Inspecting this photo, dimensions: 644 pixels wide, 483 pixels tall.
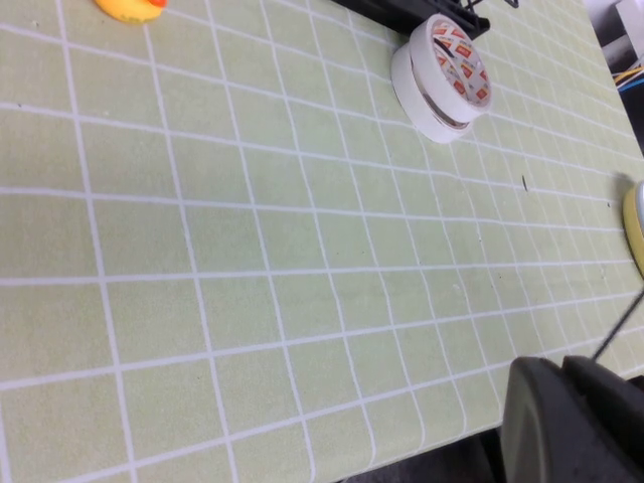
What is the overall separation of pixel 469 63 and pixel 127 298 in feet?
1.326

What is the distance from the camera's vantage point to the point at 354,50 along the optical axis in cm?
48.3

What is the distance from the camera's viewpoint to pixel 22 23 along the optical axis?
0.947 ft

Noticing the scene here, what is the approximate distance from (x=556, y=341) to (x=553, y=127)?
30.6cm

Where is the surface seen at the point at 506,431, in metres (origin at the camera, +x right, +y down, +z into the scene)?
(0.034, 0.033, 0.112)

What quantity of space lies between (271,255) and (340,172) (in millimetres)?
100

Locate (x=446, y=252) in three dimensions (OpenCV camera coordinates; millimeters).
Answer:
(99, 1, 468)

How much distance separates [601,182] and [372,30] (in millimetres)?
423

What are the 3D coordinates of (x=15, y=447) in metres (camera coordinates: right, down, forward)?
(-0.110, 0.071, 0.222)

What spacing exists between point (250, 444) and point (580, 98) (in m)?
0.750

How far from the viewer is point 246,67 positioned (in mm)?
385

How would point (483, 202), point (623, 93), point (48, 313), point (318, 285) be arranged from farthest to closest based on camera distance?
point (623, 93), point (483, 202), point (318, 285), point (48, 313)

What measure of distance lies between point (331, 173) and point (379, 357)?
125mm

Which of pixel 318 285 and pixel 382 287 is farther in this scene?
pixel 382 287

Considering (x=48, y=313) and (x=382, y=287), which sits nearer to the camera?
(x=48, y=313)

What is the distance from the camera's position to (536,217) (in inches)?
23.81

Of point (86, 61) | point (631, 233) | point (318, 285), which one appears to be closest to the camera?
point (86, 61)

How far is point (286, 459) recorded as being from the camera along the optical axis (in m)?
0.300

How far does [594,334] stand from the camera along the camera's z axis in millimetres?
600

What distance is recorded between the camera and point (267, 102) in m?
0.387

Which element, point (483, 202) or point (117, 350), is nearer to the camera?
point (117, 350)

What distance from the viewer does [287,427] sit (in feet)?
1.009

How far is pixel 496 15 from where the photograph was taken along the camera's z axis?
2.419 feet
